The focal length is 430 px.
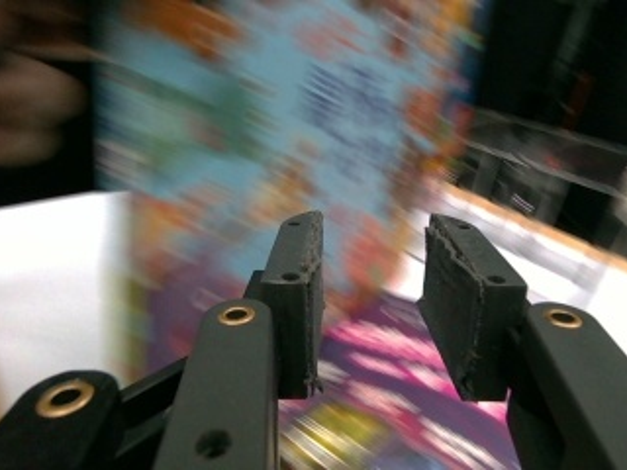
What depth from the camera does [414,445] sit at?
19.2 centimetres

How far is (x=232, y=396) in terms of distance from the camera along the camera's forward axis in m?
0.054

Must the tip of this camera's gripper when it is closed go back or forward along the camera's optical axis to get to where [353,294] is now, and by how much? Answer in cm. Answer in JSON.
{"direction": "forward", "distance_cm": 19.2}

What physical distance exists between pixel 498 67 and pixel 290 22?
1574mm

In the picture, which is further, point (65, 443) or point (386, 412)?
point (386, 412)

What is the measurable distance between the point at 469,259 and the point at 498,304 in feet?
0.038

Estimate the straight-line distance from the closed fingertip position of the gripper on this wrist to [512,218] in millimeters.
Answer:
425

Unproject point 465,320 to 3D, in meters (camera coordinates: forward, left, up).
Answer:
(0.080, -0.029, -0.016)

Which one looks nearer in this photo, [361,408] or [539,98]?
[361,408]

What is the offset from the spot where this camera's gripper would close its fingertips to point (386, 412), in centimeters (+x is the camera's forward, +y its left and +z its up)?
(10.1, -2.1, -8.3)

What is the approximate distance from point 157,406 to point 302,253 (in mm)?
36

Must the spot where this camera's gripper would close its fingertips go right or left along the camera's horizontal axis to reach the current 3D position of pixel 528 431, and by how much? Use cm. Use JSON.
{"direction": "right", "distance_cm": 1.9}

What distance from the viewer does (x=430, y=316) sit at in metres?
0.104

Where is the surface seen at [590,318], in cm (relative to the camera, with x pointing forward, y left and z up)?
(6.6, -4.5, -1.4)

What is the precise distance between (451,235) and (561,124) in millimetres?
2129

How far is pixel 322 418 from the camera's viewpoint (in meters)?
0.217

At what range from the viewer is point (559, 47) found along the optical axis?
1693mm

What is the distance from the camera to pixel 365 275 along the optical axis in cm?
30.9

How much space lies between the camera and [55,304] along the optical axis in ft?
1.055

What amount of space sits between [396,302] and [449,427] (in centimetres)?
12.4

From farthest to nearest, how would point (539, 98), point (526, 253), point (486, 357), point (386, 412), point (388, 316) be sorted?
point (539, 98) > point (526, 253) > point (388, 316) > point (386, 412) > point (486, 357)

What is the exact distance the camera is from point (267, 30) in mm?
159

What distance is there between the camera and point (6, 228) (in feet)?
1.330

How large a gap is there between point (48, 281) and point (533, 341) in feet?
1.212

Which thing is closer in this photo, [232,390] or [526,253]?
[232,390]

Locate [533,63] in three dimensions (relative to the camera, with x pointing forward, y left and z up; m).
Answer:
(1.418, -0.763, 0.593)

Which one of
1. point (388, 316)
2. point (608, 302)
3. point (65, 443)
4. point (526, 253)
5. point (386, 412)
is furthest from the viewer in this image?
point (526, 253)
